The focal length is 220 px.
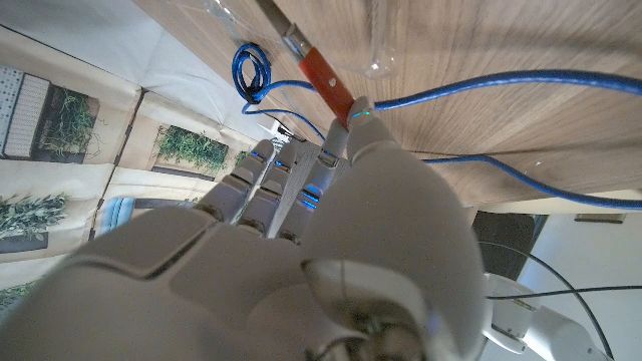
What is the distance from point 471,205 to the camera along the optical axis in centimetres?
57.2

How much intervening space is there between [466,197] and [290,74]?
469mm

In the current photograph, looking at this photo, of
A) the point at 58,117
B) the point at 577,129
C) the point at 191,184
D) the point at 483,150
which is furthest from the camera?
the point at 191,184

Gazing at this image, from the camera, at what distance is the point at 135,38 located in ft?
1.51

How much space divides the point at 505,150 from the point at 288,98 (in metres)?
0.41

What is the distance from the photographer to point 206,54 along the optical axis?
1.681 ft

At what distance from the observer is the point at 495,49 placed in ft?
0.48

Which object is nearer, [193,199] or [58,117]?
[58,117]

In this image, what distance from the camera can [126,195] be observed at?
592mm

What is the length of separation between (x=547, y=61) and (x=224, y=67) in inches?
23.13

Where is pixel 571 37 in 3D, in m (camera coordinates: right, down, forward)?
(0.132, -0.073, 0.118)

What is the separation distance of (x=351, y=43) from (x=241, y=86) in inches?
9.00

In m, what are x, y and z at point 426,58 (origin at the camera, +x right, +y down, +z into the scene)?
(0.086, -0.097, 0.182)

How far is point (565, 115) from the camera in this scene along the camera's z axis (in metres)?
0.17

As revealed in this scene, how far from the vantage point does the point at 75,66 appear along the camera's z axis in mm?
397

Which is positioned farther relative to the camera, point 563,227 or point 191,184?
point 563,227

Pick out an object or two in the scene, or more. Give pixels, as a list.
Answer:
- fork (321,74)

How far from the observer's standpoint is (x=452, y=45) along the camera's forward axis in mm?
158
